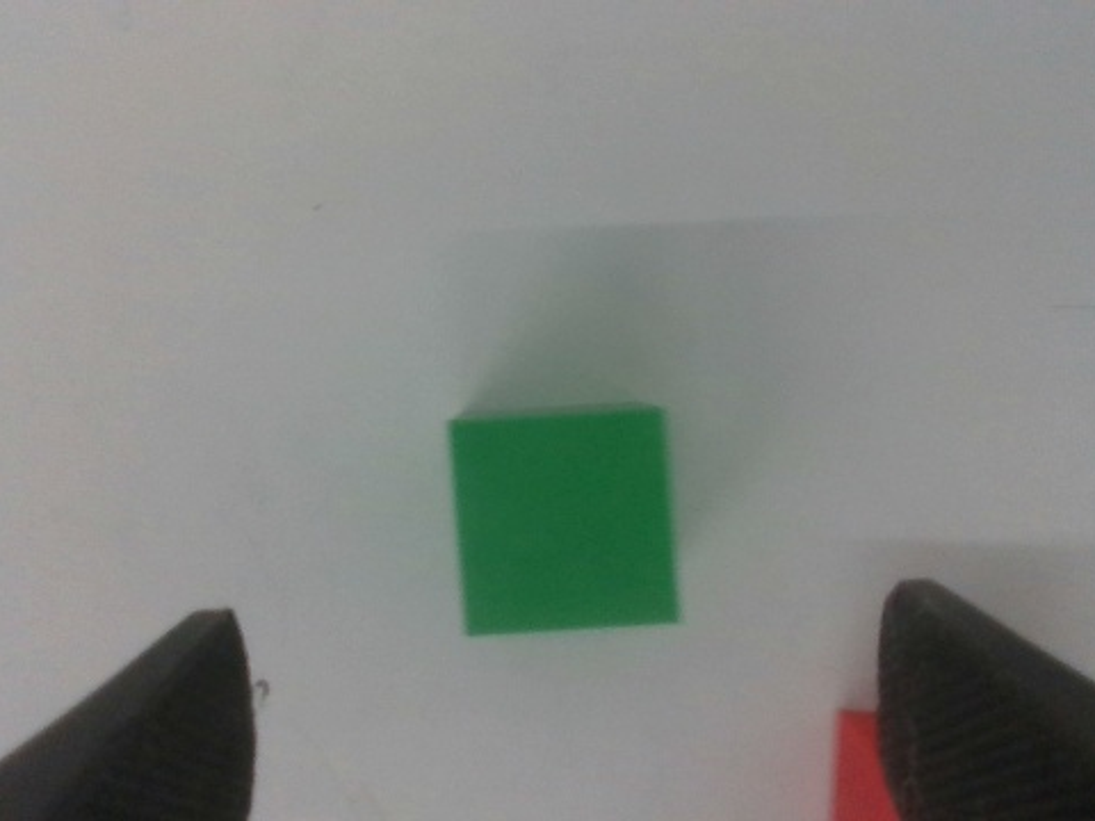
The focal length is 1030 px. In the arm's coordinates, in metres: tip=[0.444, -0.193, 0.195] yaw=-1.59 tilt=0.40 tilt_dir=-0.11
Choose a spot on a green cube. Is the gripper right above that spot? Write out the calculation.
Green cube: at (560, 470)
Going straight down, the gripper lands at: (553, 548)
Error right in the picture ~ 0.003 m
Error up in the picture ~ 0.017 m
Picture right, in the arm's axes = (cos(yaw), sin(yaw)) = (cos(-1.59), sin(-1.59)) = (-0.019, -1.000)
Picture up, in the arm's axes = (-sin(yaw), cos(yaw)) = (1.000, -0.019)
Move = error right * picture right + error up * picture up = 0.003 * (-0.019, -1.000) + 0.017 * (1.000, -0.019) = (0.017, -0.003) m
Target = tip + move = (0.444, -0.193) + (0.017, -0.003) = (0.461, -0.196) m
Length of the move = sqrt(0.017**2 + (-0.003)**2) = 0.017 m
Lined up (within 0.02 m)? 0.017 < 0.02, so yes
